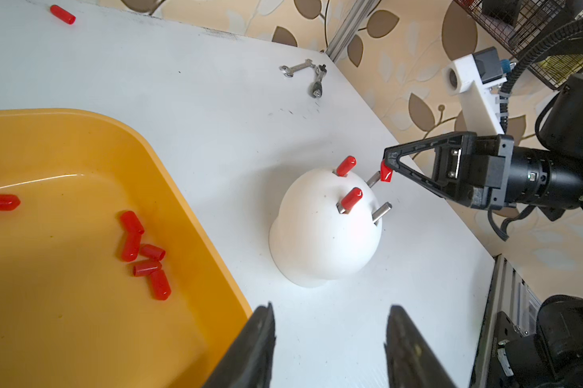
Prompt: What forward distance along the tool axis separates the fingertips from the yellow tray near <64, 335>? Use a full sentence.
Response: The gripper's remaining advance to be level with the yellow tray near <64, 335> is 0.051m.

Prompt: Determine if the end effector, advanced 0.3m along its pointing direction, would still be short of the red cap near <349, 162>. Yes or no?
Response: no

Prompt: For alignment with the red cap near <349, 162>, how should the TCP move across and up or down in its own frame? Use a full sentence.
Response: To center the red cap near <349, 162> on the tool axis, the gripper moves 0.019m to the right and 0.031m down.

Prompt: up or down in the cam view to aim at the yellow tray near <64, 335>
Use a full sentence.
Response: To be aimed dead at the yellow tray near <64, 335>, I should move in my camera view down.

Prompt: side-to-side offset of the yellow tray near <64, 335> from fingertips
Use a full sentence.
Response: The off-center distance of the yellow tray near <64, 335> from the gripper centerline is 0.181m to the left.

